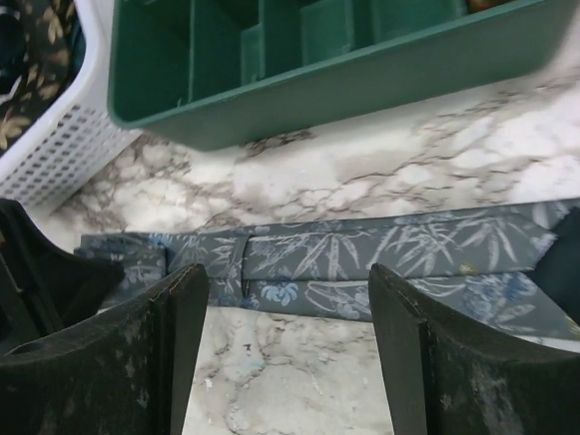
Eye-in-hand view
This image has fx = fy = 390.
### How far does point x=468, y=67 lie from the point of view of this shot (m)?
~0.226 meters.

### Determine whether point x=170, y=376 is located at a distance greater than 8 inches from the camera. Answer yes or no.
No.

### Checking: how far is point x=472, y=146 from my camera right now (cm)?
~24.8 centimeters.

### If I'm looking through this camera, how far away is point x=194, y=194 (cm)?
~34.9 centimeters.

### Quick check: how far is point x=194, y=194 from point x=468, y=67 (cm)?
~23.5 centimeters.

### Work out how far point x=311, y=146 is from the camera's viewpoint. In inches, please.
~11.9 inches.

